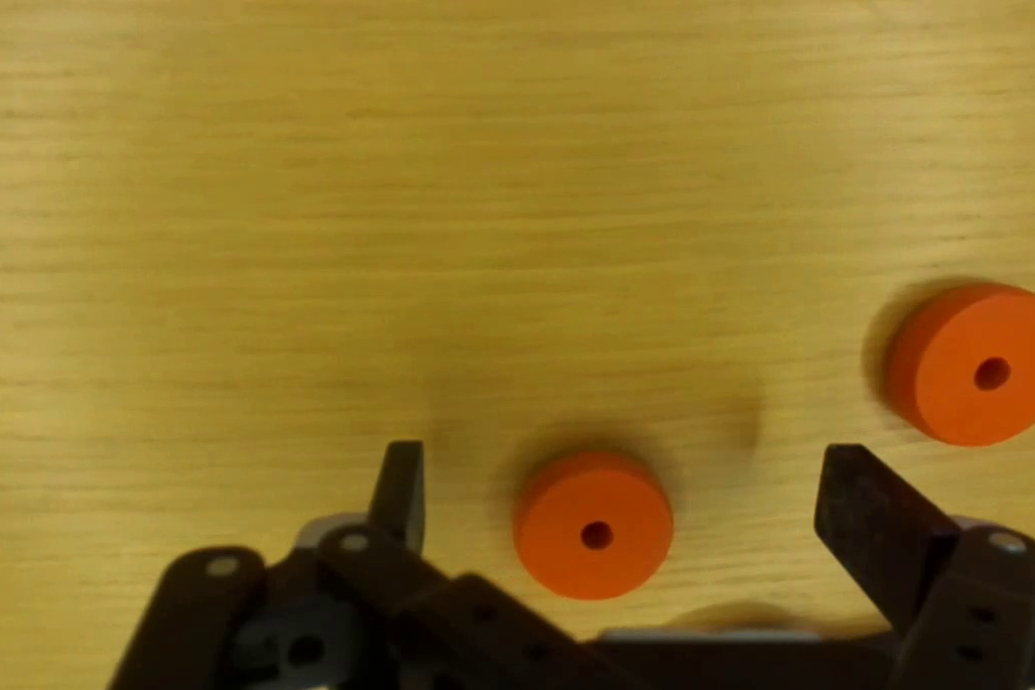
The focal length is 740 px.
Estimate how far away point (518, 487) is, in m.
0.17
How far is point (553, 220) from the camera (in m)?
0.16
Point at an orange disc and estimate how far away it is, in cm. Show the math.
Pixel: (981, 351)
Endpoints: (931, 435), (1027, 291)
Size in the image = √((1027 - 931)² + (435 - 291)²) = 173 px
Physical size ≈ 3.6 cm
Depth = focal length · physical size / size in the image = 740 · 3.6 / 173 = 15.4 cm
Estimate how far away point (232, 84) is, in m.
0.14
